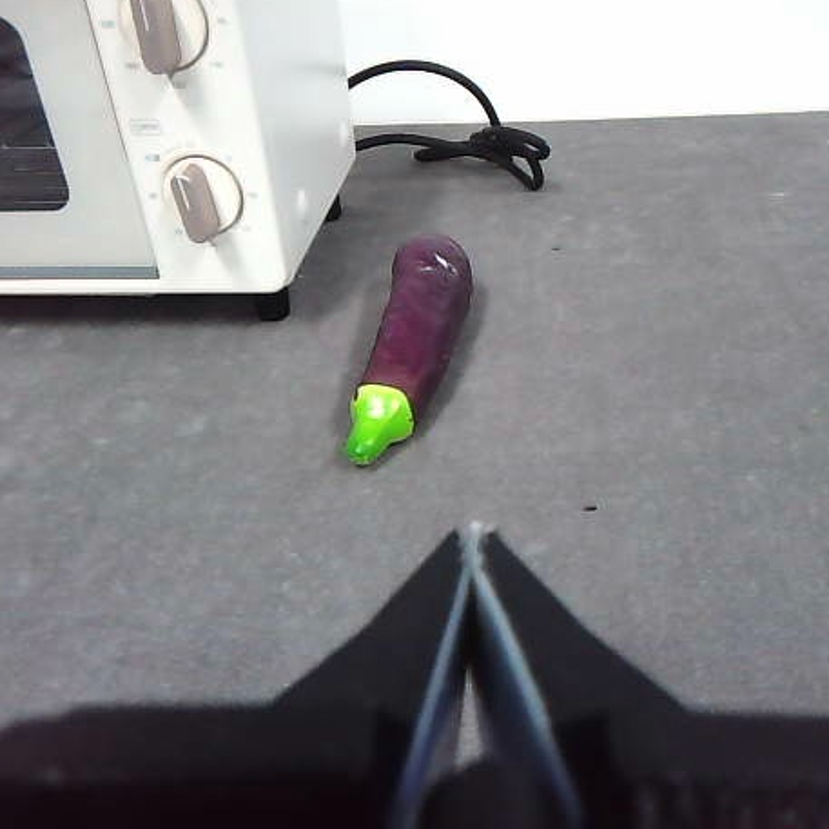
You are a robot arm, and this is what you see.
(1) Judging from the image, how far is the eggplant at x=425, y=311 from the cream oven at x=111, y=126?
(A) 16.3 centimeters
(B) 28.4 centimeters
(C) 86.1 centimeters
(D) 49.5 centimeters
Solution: (A) 16.3 centimeters
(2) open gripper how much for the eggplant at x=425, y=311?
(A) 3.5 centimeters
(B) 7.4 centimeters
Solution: (A) 3.5 centimeters
